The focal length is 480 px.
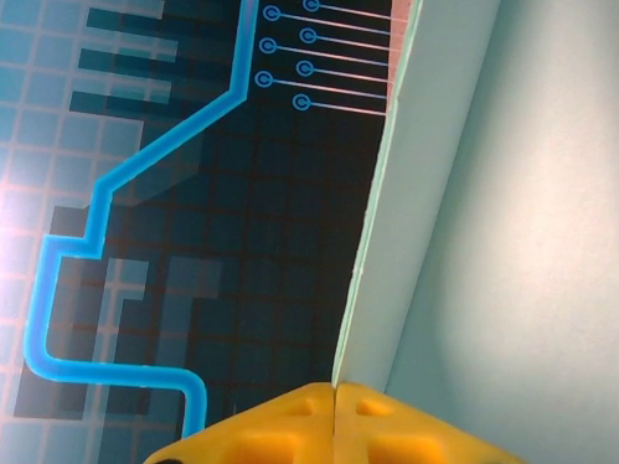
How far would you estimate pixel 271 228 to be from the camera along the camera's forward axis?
1.468 feet

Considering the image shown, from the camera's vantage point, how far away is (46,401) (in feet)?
1.303

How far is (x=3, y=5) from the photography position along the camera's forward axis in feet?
1.489

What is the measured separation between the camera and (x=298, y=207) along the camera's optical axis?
0.455 metres

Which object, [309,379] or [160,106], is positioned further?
[160,106]

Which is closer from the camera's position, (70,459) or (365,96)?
(70,459)

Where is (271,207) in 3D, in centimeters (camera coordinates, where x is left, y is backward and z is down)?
(3.5, -45.1, -2.2)

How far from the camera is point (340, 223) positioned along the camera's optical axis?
0.456 metres

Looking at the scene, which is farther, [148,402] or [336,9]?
[336,9]

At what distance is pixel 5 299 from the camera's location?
0.408m

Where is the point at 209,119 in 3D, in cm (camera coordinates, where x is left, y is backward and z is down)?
(9.4, -46.0, -10.6)

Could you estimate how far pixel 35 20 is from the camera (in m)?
0.455

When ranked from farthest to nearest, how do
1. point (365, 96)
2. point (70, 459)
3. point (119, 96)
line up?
point (365, 96) → point (119, 96) → point (70, 459)

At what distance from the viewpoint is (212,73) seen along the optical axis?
0.470 meters

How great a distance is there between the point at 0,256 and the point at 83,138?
12.3 centimetres

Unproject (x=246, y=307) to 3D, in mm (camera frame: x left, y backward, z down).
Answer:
(56, -431, 66)

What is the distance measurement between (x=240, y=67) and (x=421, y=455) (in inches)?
17.96

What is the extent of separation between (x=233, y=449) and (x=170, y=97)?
0.438m

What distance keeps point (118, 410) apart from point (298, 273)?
18.8cm

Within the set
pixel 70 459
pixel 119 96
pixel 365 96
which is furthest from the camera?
pixel 365 96

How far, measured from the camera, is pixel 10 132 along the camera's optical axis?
434 millimetres

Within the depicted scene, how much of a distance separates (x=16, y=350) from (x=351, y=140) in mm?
346

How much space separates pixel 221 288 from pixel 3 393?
19.1 centimetres
